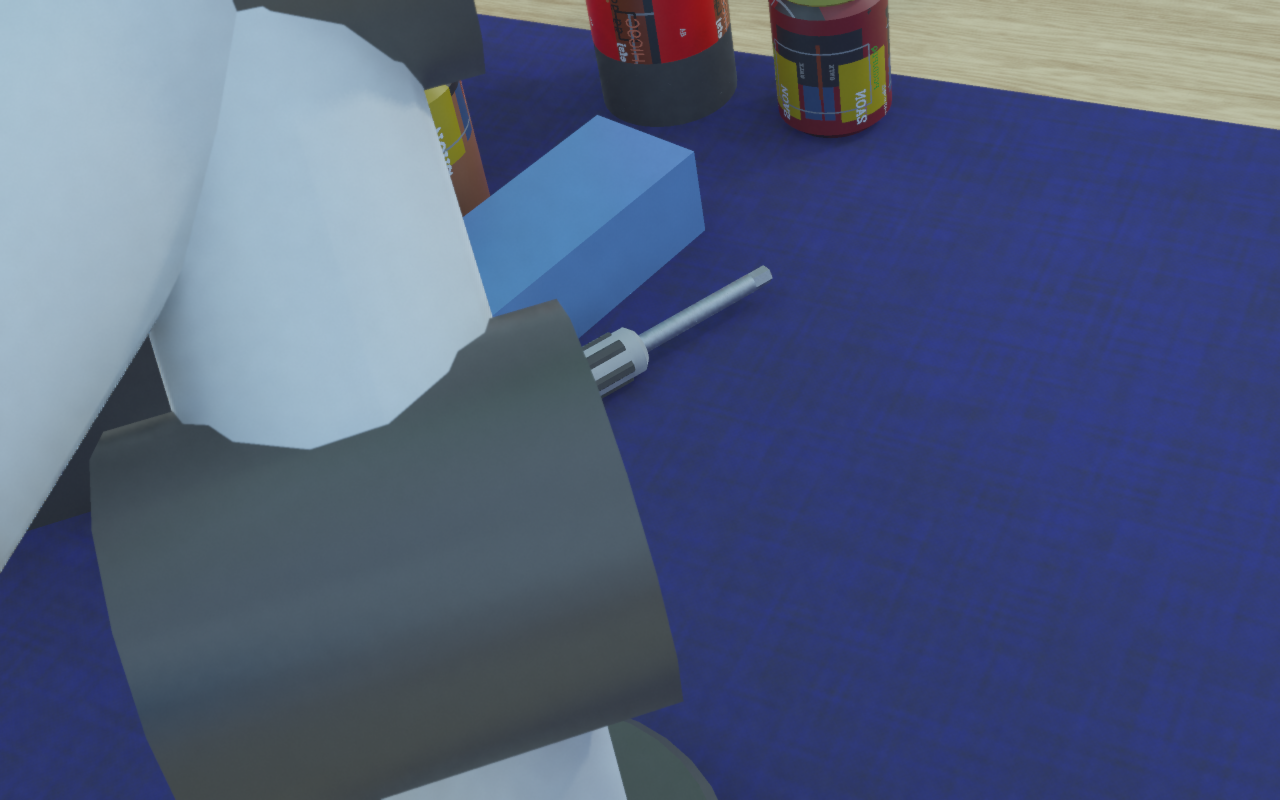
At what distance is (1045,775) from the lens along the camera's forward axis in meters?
0.557

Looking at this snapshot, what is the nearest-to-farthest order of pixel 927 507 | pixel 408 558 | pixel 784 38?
pixel 408 558, pixel 927 507, pixel 784 38

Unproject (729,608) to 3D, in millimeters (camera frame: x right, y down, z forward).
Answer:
(35, 82, 629)

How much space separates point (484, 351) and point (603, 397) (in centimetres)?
33.7

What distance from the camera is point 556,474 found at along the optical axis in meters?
0.363

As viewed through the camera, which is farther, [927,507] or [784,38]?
[784,38]

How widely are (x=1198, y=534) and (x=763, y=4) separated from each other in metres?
1.616

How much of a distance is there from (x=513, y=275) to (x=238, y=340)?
35.5 cm

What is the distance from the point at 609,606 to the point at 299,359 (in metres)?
0.091

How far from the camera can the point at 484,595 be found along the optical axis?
1.182 ft

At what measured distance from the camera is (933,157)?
0.822 m

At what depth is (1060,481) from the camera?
652mm

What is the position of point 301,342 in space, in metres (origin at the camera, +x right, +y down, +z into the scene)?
(-0.078, -0.013, 0.370)

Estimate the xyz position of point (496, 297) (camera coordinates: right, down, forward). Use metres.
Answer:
(-0.064, -0.046, 0.713)

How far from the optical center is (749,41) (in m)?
2.070

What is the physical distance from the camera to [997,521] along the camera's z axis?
2.106ft

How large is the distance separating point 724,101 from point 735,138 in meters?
0.034

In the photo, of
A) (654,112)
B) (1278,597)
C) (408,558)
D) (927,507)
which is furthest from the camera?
(654,112)

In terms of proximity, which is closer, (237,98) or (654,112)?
(237,98)

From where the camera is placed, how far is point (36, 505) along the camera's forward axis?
0.352 meters

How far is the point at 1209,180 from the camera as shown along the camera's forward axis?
777 millimetres

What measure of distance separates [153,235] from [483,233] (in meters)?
0.395
